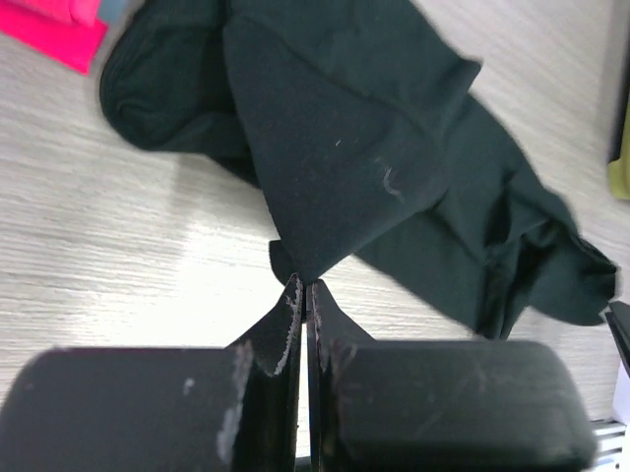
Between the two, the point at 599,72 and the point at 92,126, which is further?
the point at 599,72

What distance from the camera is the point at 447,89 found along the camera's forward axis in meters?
0.366

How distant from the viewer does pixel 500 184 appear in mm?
418

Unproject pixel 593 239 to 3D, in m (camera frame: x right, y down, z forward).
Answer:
(0.419, 0.002, 0.577)

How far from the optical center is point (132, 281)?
0.262 metres

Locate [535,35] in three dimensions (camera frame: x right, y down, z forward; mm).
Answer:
(264, -244, 461)

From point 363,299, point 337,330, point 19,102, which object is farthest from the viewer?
point 363,299

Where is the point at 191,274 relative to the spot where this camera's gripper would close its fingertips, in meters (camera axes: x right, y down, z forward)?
(-0.087, 0.009, 0.132)

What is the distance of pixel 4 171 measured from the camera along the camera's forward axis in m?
0.222

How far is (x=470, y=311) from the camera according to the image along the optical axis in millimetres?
434

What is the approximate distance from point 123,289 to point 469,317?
0.354 m

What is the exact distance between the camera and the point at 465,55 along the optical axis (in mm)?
401

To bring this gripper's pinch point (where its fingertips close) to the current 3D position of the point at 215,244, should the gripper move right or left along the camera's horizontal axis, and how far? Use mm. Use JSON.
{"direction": "left", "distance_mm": 72}

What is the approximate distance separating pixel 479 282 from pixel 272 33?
1.092ft

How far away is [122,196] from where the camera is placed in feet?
0.834

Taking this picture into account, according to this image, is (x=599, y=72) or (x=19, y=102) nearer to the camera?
(x=19, y=102)

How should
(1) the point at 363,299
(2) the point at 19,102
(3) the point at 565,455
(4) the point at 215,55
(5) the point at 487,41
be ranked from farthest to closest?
(5) the point at 487,41 → (1) the point at 363,299 → (4) the point at 215,55 → (2) the point at 19,102 → (3) the point at 565,455

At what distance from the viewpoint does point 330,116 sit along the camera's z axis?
0.293m

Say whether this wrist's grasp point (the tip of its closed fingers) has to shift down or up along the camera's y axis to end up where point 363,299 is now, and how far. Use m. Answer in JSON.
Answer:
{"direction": "down", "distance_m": 0.040}

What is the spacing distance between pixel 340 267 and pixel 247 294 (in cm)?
8.9

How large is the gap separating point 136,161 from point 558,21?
0.532m

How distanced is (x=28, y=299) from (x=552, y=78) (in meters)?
0.593

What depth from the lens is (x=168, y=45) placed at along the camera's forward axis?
25.3 cm

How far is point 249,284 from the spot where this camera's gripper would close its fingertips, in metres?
0.164

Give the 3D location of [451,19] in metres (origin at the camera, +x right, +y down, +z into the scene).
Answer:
(0.138, -0.223, 0.389)

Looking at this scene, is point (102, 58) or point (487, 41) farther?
point (487, 41)

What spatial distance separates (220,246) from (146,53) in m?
0.138
